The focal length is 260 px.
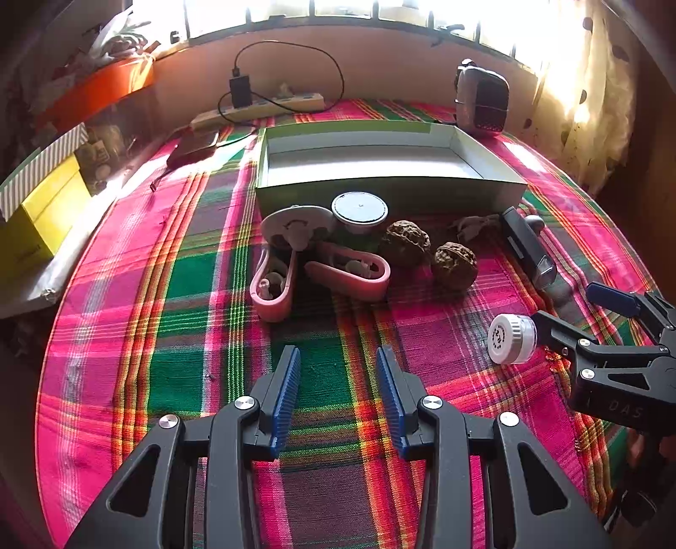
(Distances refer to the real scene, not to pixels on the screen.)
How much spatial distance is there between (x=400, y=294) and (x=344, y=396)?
0.225 ft

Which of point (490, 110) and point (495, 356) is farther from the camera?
point (490, 110)

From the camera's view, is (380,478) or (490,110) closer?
(380,478)

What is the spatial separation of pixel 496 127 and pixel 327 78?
0.374 meters

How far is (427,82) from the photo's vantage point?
18.37 inches

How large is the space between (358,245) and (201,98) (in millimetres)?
572

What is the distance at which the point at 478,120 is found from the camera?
33.0 cm

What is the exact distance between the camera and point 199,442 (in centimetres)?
6.1

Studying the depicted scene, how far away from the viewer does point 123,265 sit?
0.552ft

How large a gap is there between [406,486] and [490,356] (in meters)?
0.082

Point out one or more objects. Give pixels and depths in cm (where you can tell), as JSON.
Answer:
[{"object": "round white lid", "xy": [359, 209], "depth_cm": 15.1}, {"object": "small white-capped clear jar", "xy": [511, 338]}, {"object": "empty green-and-white box", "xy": [380, 165], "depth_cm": 24.9}, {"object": "black flashlight", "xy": [528, 249], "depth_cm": 15.2}, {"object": "yellow box", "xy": [38, 216]}]

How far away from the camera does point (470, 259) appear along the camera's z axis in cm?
14.1

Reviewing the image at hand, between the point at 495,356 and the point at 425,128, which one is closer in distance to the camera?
the point at 495,356

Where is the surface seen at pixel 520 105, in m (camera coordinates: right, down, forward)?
(0.557, -0.554, 0.495)

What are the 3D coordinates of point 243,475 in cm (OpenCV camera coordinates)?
(-2.3, 4.6, 4.9)

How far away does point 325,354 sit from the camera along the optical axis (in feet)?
0.423

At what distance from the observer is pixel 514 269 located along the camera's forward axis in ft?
0.542

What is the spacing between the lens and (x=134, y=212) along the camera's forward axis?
0.217 m
